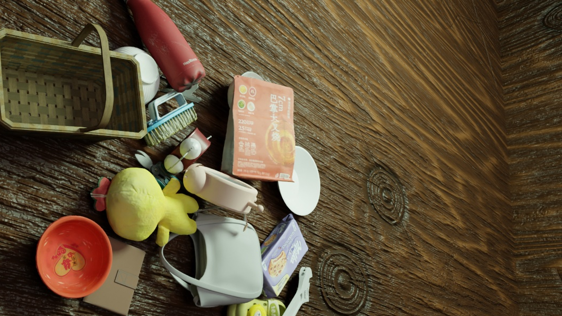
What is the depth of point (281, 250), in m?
1.095
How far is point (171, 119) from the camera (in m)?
0.929
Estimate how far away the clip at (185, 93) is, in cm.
102.1
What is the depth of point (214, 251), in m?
0.928
